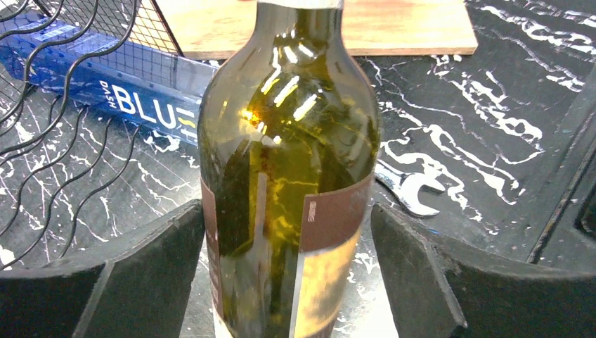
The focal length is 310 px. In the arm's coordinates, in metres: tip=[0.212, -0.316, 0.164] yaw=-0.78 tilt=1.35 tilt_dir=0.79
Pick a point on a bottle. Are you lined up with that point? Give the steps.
Bottle: pixel (288, 128)
Spot straight below the gripper: (287, 208)
Error right in the image ≈ 0.004 m
Error up in the image ≈ 0.002 m
Image right, in the arm's axes = (cos(yaw), sin(yaw)) = (cos(-0.78), sin(-0.78)) = (0.711, -0.703)
Image up, in the arm's axes = (-sin(yaw), cos(yaw)) = (0.703, 0.711)
Move = error right × image right + error up × image up = 0.004 × (0.711, -0.703) + 0.002 × (0.703, 0.711) = (0.004, -0.001) m
Target = tip + move = (0.212, -0.316) + (0.004, -0.001) = (0.216, -0.317) m
Length of the move = √(0.004² + (-0.001)²) = 0.004 m
Lined up (within 0.02 m)? 0.004 < 0.02, so yes
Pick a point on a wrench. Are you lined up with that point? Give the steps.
Wrench: pixel (404, 183)
Spot straight below the gripper: (287, 208)
Error right in the image ≈ 0.111 m
Error up in the image ≈ 0.074 m
Image right, in the arm's axes = (cos(yaw), sin(yaw)) = (cos(-0.78), sin(-0.78)) = (0.711, -0.703)
Image up, in the arm's axes = (-sin(yaw), cos(yaw)) = (0.703, 0.711)
Move = error right × image right + error up × image up = 0.111 × (0.711, -0.703) + 0.074 × (0.703, 0.711) = (0.131, -0.025) m
Target = tip + move = (0.212, -0.316) + (0.131, -0.025) = (0.343, -0.341) m
Length of the move = √(0.131² + (-0.025)²) = 0.133 m
Lined up (within 0.02 m)? 0.133 ≥ 0.02, so no
